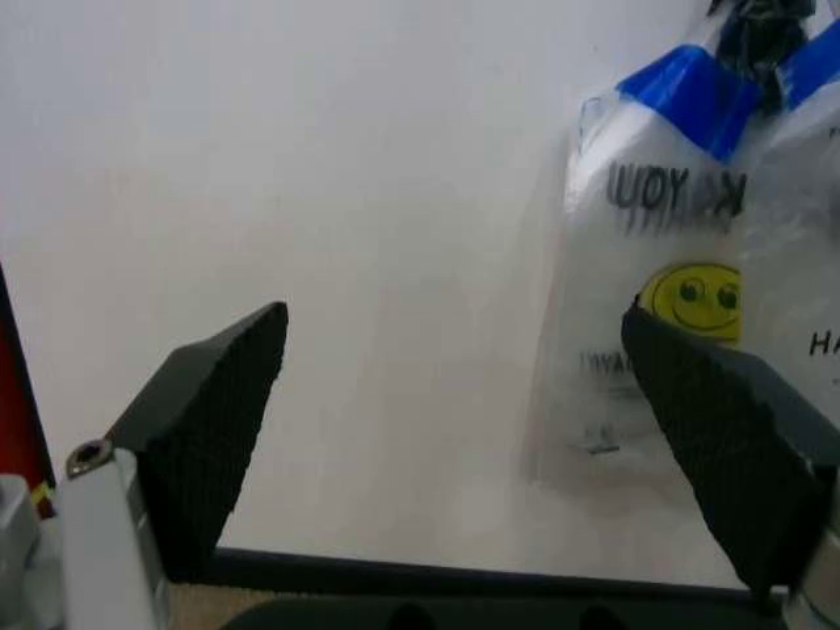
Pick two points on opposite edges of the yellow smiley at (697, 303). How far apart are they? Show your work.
Actual size ~ 9.4 cm
Edge pixels: (641, 303), (739, 303)
Size in pixels = 739 - 641 = 98 px
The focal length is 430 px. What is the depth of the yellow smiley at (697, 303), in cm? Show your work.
Depth = focal length * actual size / size in pixels = 430 * 9.4 / 98 = 41.2 cm
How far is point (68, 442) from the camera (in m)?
0.568
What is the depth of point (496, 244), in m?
0.467
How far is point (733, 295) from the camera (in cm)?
42.8
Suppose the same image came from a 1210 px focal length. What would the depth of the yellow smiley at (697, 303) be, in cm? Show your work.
Depth = focal length * actual size / size in pixels = 1210 * 9.4 / 98 = 116.1 cm
